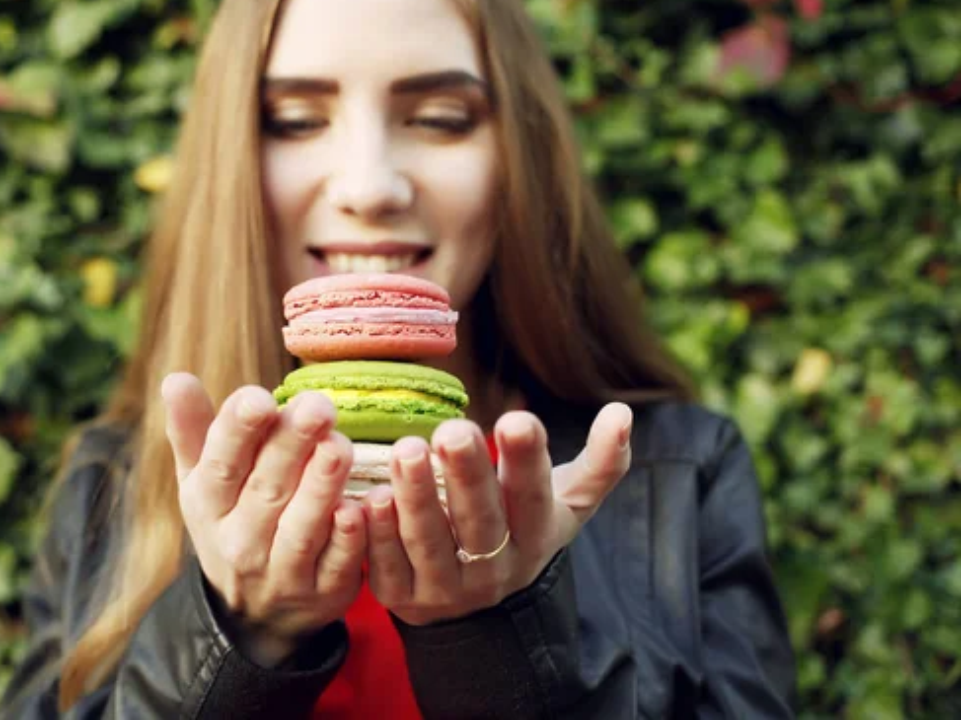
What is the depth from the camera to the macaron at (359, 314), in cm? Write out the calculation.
Edge pixels: (285, 318), (457, 314)
True size parallel to the image plane: about 5.7 cm
Size in the image = sqrt((457 - 285)^2 + (318 - 314)^2) = 172 px
Focal length: about 1480 px
Depth = focal length * true size / size in the image = 1480 * 5.7 / 172 = 49.0 cm
